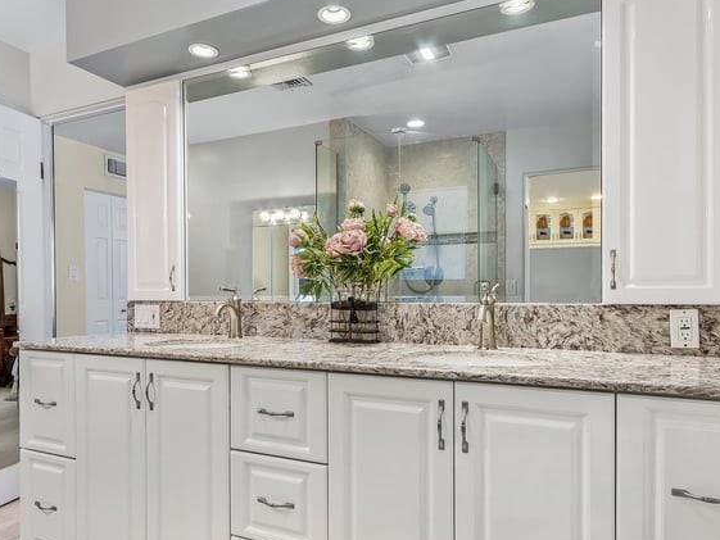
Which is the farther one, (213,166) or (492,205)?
(213,166)

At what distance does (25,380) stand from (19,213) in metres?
1.27

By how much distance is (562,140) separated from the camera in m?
1.88

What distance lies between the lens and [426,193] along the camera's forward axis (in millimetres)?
2112

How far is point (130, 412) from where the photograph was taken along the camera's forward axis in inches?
70.8

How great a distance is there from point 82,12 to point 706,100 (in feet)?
8.05

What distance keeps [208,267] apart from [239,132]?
2.27 ft

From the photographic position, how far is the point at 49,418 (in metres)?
1.98

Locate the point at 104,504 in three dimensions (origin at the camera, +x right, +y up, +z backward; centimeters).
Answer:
(-93, -86, -184)

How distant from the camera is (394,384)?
1.37 meters

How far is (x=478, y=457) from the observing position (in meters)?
1.27

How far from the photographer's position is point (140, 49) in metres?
2.21

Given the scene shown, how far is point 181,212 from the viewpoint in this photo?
8.16 feet

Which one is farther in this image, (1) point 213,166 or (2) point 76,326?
(2) point 76,326

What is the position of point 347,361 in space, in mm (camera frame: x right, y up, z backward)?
(-37, -263, -1470)

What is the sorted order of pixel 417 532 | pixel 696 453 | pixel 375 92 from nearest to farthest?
pixel 696 453
pixel 417 532
pixel 375 92

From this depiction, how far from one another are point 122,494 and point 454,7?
216 centimetres

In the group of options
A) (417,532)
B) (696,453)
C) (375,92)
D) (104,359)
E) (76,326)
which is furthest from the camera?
(76,326)

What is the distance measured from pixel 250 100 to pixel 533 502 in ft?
6.93

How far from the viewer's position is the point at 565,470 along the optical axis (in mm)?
1190

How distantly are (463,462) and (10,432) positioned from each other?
262 centimetres

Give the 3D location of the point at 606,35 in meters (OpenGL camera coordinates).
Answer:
(0.80, 0.76, -1.68)

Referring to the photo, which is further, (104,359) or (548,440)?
(104,359)
